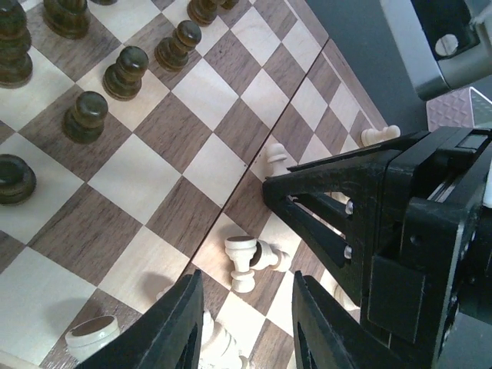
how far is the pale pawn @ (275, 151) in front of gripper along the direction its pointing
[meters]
0.105 meters in the pointing direction.
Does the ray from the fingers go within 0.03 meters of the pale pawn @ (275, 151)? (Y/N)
Y
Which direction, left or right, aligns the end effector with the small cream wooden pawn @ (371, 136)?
Right, I think.
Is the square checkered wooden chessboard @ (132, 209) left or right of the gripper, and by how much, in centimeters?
5.2 centimeters left.
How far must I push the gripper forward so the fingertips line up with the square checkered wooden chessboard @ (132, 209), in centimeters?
Approximately 4.2 centimeters.
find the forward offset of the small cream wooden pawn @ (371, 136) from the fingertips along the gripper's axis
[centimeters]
Estimated 16.7 centimeters.
